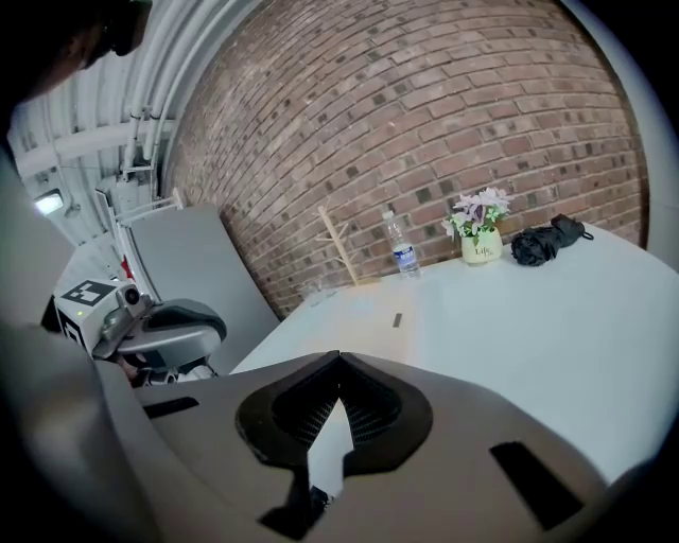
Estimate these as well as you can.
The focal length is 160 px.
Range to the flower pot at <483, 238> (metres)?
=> About 0.312 m
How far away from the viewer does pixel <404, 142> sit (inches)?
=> About 15.5 in
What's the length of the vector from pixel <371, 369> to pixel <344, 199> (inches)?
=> About 22.8 in
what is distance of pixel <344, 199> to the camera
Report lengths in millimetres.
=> About 560 mm
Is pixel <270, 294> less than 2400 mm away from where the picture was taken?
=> Yes
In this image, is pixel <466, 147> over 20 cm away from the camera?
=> Yes
